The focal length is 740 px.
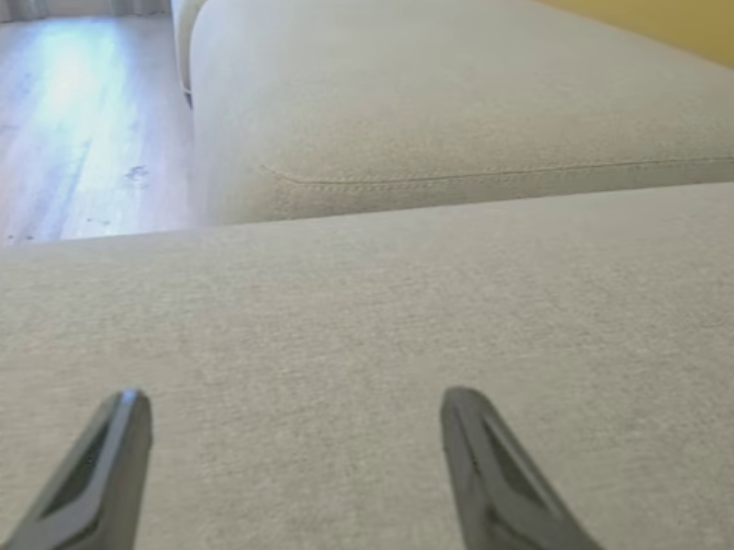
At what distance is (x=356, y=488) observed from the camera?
0.190 m

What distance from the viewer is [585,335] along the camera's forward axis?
260 millimetres

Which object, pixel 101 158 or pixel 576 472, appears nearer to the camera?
pixel 576 472

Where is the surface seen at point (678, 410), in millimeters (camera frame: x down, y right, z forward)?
(40, 92, 224)

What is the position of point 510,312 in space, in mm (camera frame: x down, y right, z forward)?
(14, 51, 274)

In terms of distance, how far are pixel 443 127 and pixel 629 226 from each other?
10.71 inches

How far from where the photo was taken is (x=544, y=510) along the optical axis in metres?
0.082

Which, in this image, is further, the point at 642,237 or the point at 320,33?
the point at 320,33

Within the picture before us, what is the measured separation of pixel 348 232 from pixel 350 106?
311mm

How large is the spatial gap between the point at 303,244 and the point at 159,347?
10.7cm

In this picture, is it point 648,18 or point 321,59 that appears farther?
point 648,18

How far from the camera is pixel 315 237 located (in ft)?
1.137

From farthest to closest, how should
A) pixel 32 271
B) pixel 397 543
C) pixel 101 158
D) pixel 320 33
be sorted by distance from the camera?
1. pixel 101 158
2. pixel 320 33
3. pixel 32 271
4. pixel 397 543

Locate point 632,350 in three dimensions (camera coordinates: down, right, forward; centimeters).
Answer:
(2.5, 8.7, 25.1)

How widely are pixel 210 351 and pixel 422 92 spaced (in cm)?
46.7

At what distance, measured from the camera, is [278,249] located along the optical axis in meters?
0.332

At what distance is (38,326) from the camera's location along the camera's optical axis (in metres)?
0.264

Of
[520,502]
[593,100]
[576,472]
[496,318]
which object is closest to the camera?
[520,502]

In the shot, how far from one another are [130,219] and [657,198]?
1.125 m

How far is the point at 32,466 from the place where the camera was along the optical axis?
19.3 centimetres

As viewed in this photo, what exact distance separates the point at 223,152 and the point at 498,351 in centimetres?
49.2

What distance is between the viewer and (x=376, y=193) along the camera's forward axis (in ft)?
1.841

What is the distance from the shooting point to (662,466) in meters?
0.202
